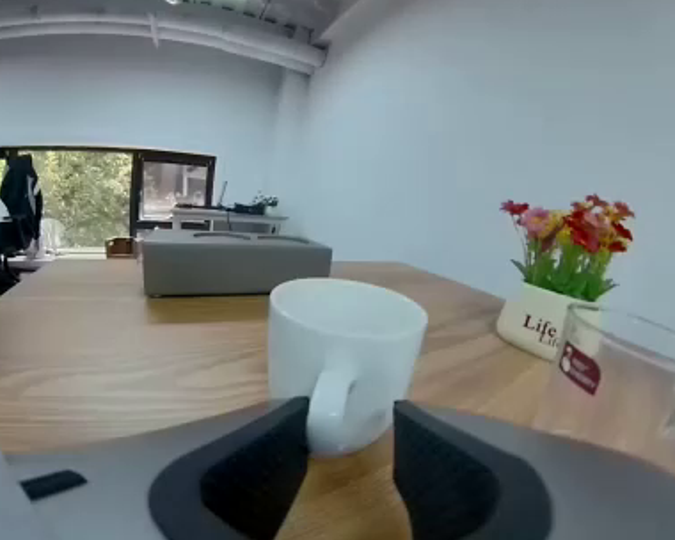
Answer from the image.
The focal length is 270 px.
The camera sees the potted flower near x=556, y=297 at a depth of 9.7 inches.
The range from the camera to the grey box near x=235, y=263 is 12.5 inches.
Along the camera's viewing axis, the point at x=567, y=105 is 26.2 inches out.
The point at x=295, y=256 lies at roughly 14.1 inches from the camera.
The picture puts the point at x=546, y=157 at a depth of 30.1 inches.
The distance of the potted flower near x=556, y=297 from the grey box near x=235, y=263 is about 14.9 inches.
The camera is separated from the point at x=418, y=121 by 52.1 inches.
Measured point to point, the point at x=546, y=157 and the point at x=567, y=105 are 8.1 inches apart.
